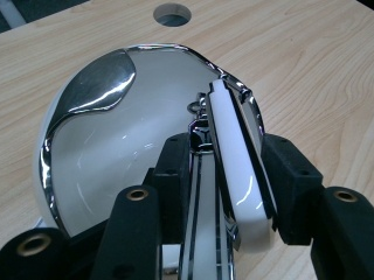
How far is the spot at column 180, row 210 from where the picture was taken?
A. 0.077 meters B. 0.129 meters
A
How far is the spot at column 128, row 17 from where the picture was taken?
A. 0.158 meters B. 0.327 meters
B
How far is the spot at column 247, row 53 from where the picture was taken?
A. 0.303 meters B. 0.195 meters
A
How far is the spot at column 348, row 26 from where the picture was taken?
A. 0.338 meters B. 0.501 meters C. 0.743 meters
A
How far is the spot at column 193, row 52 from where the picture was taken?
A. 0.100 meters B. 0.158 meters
B
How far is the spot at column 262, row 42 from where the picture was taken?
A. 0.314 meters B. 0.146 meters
A
